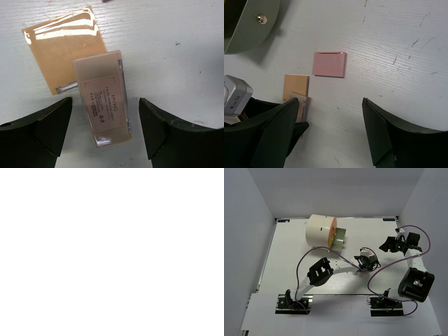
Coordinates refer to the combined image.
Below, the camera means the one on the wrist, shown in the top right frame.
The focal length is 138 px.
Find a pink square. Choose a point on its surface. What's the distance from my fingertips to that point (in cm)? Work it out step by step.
Where the fingertips would meet: at (330, 101), depth ≈ 14.9 cm
Pink square: at (330, 64), depth ≈ 29.1 cm
Ahead = object depth − fingertip depth = 29.1 − 14.9 = 14.2 cm
Right of the fingertips ≈ -0.6 cm
Down from the fingertips ≈ -6.3 cm
Straight-line distance = √(ahead² + right² + down²) = √(14.2² + (-0.6)² + (-6.3)²) = 15.5 cm
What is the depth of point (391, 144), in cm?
7.5
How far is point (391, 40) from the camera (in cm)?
25.1
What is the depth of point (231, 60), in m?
0.45
